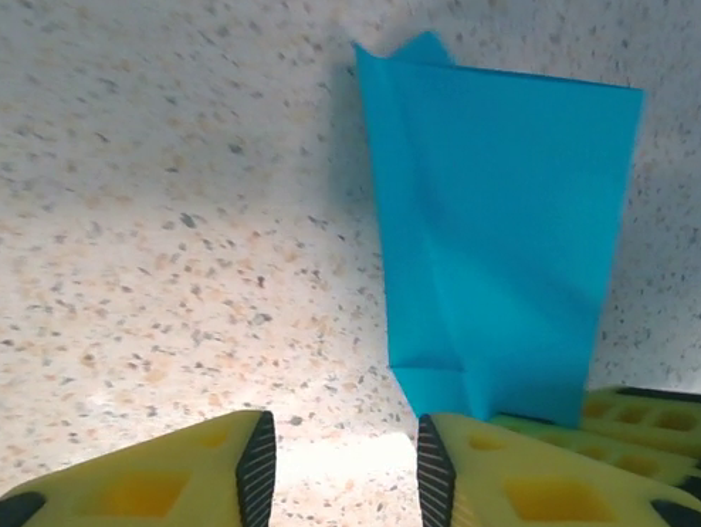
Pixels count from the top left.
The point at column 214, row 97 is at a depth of 16 centimetres.
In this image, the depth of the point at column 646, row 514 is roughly 6 centimetres.
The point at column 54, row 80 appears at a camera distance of 15 centimetres.
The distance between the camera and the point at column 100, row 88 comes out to 16 centimetres.
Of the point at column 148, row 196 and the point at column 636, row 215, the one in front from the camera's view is the point at column 148, row 196.
